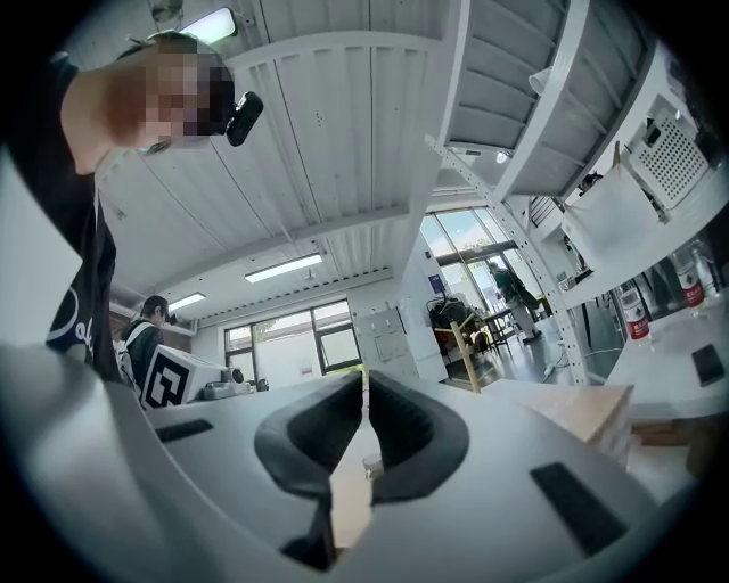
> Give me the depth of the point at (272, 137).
112.5 cm
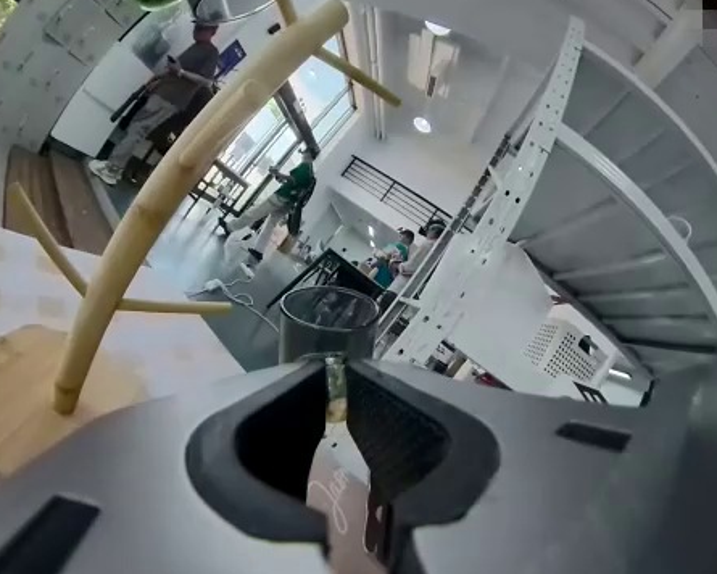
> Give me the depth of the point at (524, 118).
75.8 cm
